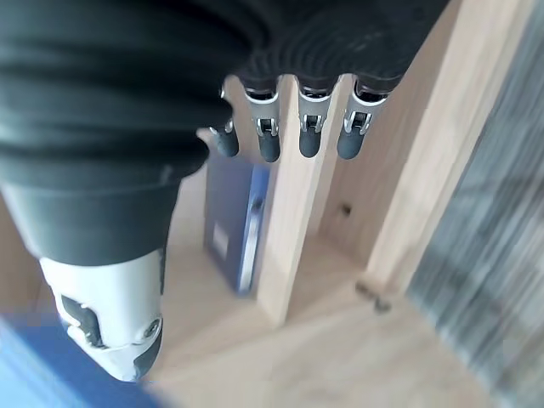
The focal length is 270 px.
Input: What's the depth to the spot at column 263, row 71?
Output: 0.074 m
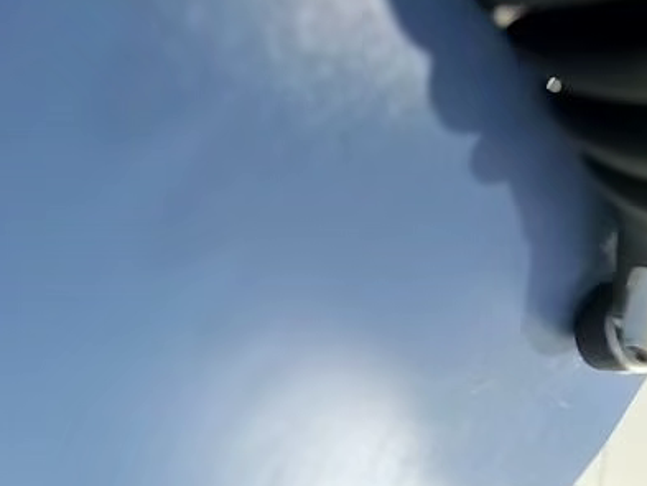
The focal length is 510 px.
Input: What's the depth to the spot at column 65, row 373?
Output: 0.066 m
